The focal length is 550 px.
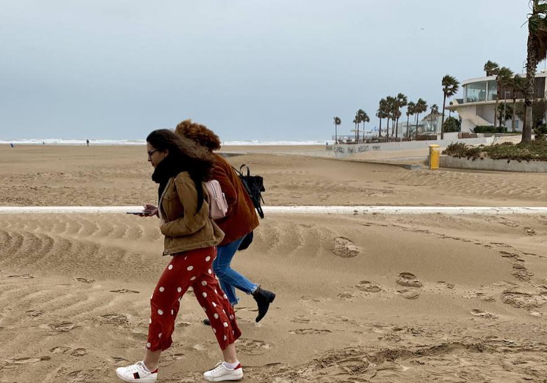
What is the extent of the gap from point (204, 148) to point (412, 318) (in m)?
2.74

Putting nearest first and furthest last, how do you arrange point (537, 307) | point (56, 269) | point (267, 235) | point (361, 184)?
point (537, 307) → point (56, 269) → point (267, 235) → point (361, 184)

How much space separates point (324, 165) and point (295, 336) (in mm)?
18820

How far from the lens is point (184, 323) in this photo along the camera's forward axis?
4.79m

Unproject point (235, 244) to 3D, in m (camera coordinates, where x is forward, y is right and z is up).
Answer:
(4.22, -0.30, -0.41)

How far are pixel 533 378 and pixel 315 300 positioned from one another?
245cm

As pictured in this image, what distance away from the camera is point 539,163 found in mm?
19879

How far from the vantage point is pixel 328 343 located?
435 centimetres

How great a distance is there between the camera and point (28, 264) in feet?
22.2

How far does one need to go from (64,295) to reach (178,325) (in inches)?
56.7

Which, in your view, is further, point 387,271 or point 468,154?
point 468,154

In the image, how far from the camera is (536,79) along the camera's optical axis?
2283 inches

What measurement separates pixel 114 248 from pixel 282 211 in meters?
3.22

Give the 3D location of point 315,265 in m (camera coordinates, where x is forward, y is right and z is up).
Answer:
(6.87, 0.51, -0.92)

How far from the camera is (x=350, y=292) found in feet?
19.6

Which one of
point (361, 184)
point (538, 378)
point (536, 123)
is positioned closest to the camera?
point (538, 378)

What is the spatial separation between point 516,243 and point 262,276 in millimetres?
3668

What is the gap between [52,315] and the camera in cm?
480

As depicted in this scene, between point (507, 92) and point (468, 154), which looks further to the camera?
point (507, 92)

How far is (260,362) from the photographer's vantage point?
13.0ft

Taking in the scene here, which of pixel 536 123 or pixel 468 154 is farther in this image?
pixel 536 123

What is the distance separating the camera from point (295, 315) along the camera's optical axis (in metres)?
5.14

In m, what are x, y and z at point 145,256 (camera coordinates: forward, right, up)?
(6.98, -1.64, -0.84)
